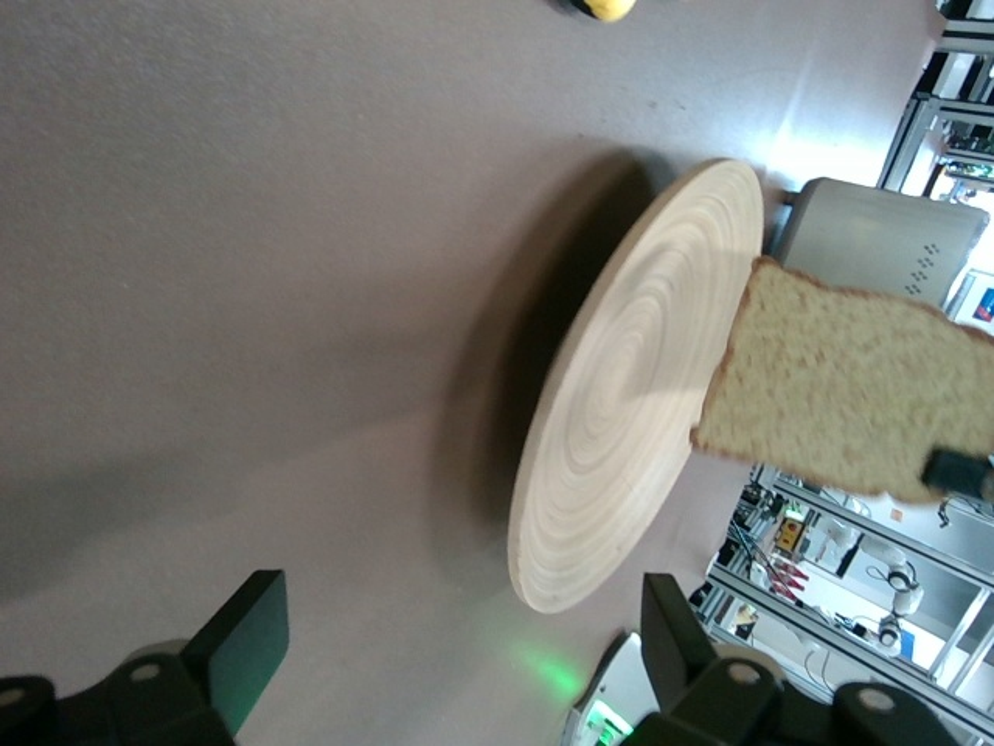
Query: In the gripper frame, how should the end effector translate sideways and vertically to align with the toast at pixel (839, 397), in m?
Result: 0.172 meters to the right, then 0.043 meters up
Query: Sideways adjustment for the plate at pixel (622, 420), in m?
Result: 0.096 meters to the right
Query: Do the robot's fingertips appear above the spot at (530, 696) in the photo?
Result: yes
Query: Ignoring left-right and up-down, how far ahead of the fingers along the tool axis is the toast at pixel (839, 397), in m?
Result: 0.127 meters
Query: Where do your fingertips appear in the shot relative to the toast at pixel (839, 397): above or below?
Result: below
